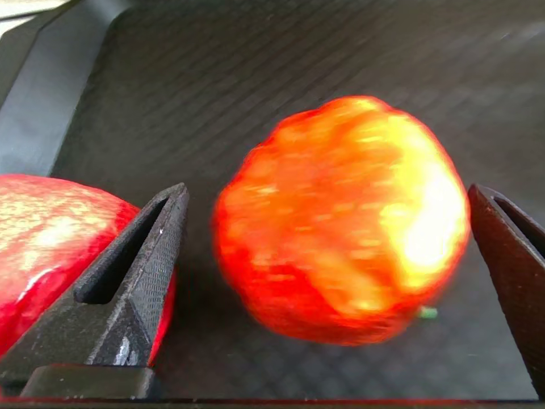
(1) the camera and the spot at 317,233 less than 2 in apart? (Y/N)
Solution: N
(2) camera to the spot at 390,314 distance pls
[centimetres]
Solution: 9.2 cm
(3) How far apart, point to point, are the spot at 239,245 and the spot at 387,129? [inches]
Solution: 2.1 in
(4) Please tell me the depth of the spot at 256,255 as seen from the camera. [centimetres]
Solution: 10.1 cm
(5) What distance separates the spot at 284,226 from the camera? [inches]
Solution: 3.9 in
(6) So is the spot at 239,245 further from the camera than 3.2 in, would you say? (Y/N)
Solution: Y
